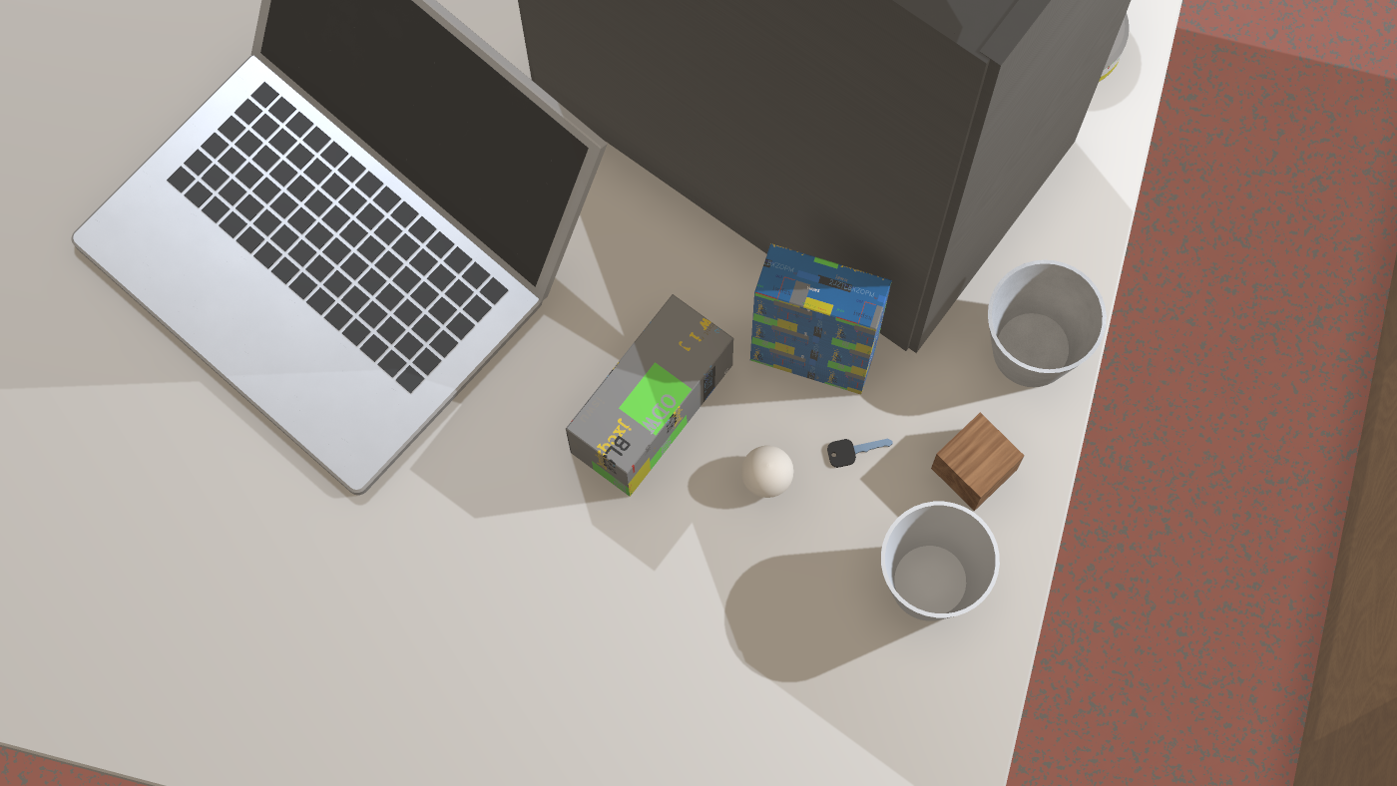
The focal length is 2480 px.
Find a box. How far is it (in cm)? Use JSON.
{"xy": [817, 318], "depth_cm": 176.9}
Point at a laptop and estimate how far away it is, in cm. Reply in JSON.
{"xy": [352, 221], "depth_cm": 194.3}
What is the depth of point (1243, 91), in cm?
264.6
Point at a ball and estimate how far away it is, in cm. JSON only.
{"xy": [767, 471], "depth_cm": 186.2}
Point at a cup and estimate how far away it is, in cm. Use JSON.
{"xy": [939, 561], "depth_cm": 188.0}
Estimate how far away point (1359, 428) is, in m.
2.547
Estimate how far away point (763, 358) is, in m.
1.908
